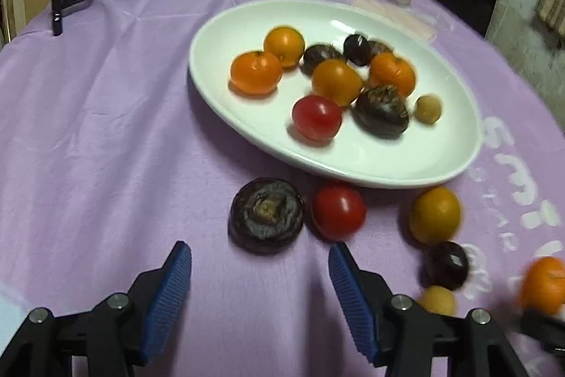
The distance separating the orange fruit at (335, 81) and the dark fruit at (264, 222) is roughly 11 cm.
Along the camera's viewing axis, the orange fruit at (335, 81) is 19 cm out.
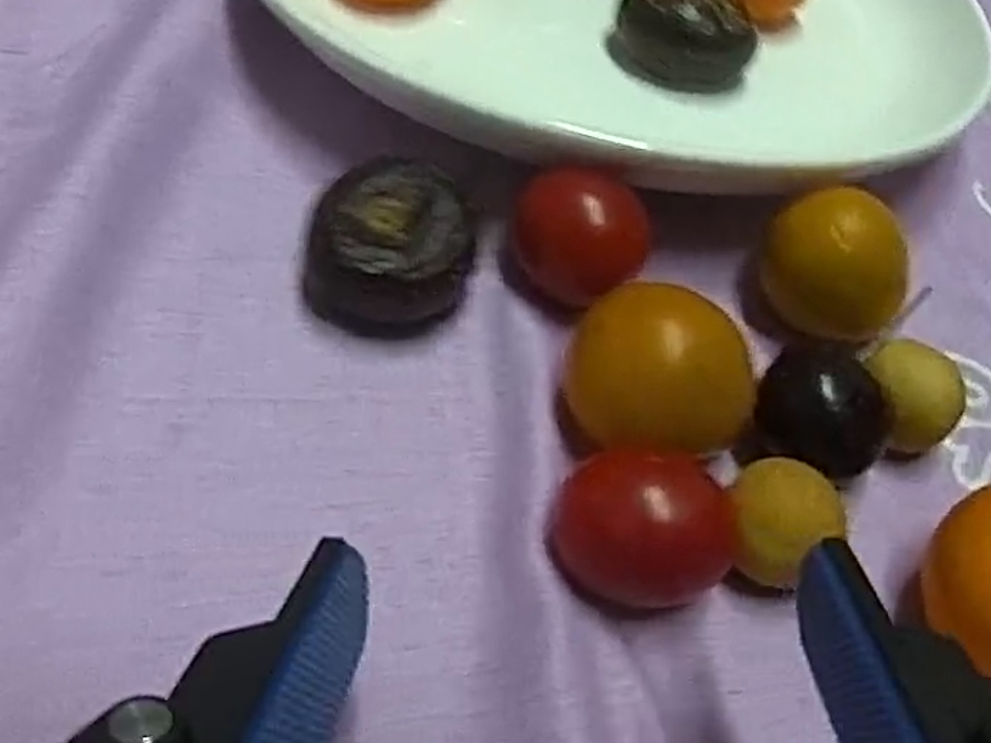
The distance separating the white plate at (884, 66) and the dark fruit at (821, 408) is roughly 17 cm.
Along the camera's viewing axis, the white plate is 28 cm out.
